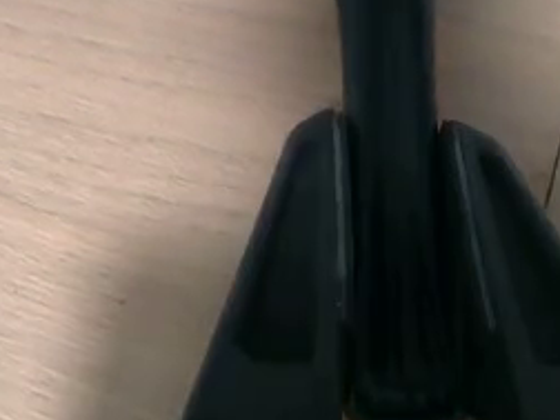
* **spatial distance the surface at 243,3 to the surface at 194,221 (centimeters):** 5.2
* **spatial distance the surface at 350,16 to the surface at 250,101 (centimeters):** 3.4
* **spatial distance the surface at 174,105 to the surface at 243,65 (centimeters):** 1.8
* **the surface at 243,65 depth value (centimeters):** 16.1
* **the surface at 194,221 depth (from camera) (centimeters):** 15.1
